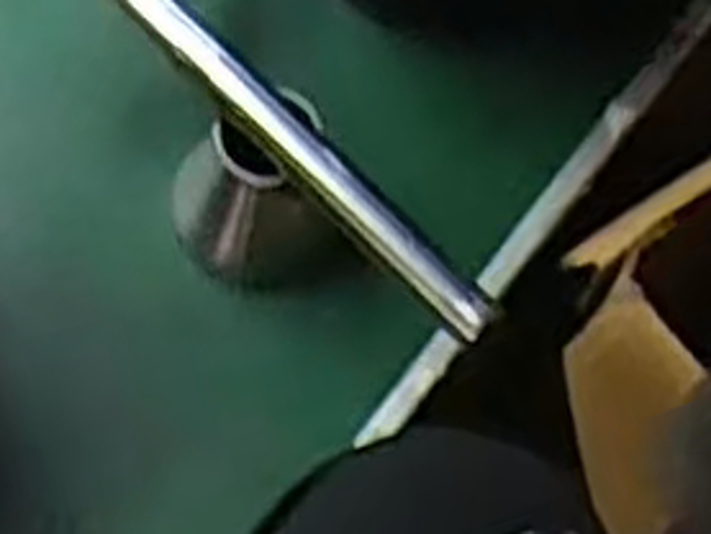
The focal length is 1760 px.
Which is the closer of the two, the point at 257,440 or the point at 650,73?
the point at 257,440

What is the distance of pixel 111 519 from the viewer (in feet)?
1.939

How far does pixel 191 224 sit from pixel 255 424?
0.251 ft

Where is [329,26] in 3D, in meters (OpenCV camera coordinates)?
(-0.010, -0.091, 0.673)

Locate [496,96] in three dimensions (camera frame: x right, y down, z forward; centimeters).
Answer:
(5.2, -6.3, 65.6)

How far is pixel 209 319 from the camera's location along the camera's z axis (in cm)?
62.7

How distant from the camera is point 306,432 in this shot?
2.000 ft

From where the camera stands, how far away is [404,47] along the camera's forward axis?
66.9 cm

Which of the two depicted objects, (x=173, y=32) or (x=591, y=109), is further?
(x=591, y=109)

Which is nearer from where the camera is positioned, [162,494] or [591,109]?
[162,494]

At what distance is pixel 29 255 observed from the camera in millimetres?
633

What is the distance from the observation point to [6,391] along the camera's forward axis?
1.990ft

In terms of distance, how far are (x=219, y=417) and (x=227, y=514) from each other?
37 millimetres

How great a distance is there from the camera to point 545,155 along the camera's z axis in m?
0.657

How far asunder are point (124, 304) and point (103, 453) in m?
0.057

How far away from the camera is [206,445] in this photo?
0.607m

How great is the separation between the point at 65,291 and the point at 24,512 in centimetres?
8.5

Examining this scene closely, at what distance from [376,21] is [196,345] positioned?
5.78 inches

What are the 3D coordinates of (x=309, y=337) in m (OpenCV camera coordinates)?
(-0.017, 0.025, 0.628)

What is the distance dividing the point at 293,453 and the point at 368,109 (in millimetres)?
135

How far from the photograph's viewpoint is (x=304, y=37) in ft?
2.201
